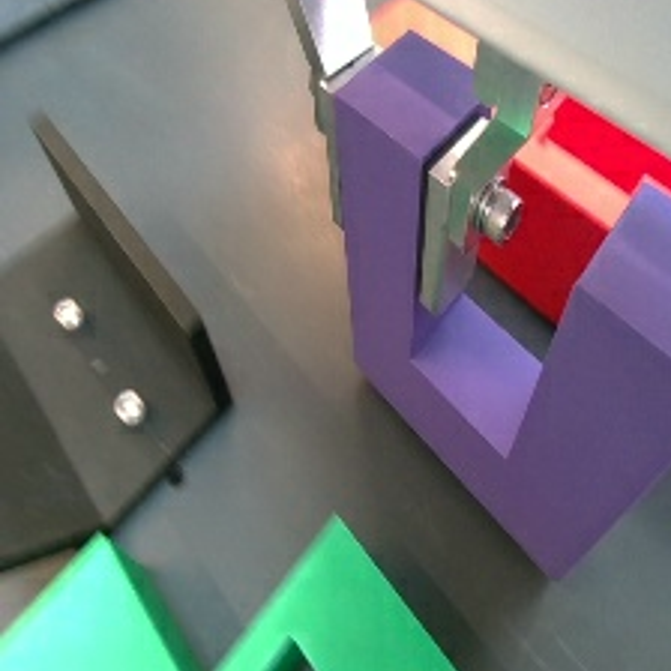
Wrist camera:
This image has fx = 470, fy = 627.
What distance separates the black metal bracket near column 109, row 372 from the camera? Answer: Approx. 0.196 m
